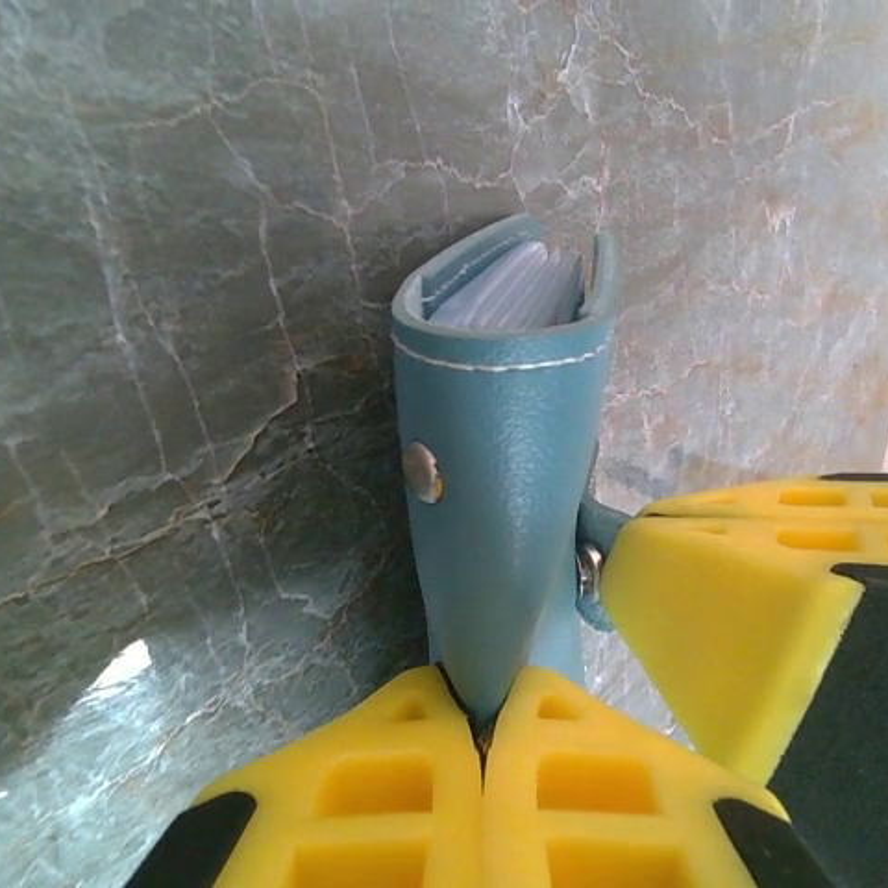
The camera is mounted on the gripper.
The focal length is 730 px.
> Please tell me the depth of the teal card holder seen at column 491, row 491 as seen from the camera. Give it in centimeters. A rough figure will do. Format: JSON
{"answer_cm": 8}
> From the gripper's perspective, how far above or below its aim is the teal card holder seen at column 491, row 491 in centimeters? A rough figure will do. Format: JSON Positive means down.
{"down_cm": -3}
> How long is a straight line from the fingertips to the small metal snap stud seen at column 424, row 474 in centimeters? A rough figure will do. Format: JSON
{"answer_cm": 4}
